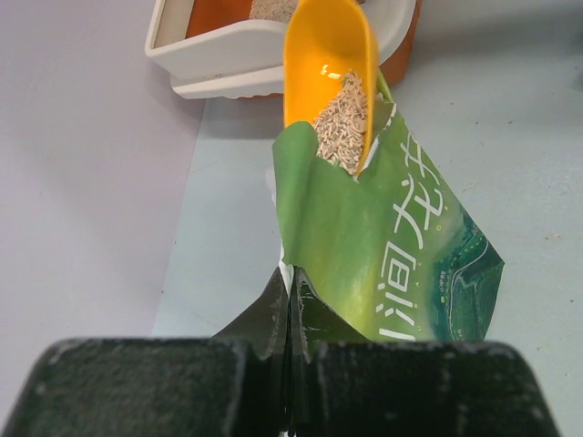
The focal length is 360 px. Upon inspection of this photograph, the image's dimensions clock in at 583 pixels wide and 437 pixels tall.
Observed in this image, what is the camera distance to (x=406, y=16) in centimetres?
33.4

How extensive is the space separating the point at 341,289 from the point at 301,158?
0.218ft

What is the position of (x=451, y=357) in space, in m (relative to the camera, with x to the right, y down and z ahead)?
(0.015, 0.013, 0.033)

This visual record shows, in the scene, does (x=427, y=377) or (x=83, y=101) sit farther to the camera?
(x=83, y=101)

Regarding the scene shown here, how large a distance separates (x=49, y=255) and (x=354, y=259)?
1.646 ft

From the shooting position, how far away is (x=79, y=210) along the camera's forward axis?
0.53 metres

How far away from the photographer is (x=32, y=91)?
46.2 cm

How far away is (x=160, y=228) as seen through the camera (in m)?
0.64

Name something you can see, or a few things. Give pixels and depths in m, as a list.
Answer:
- loaded scoop (328, 55): 0.211 m
- bag (392, 255): 0.204 m

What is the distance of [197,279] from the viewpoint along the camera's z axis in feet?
1.99

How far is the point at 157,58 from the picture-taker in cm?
49.7

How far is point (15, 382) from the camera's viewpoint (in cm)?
49.6

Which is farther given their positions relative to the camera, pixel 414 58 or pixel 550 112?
pixel 414 58

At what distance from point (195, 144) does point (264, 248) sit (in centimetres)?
27.7

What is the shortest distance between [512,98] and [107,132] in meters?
0.54

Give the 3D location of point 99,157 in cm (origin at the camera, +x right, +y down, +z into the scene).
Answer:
(-29.8, -9.7, 54.1)

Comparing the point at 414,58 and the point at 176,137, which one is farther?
the point at 176,137

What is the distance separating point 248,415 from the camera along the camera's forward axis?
0.04 m
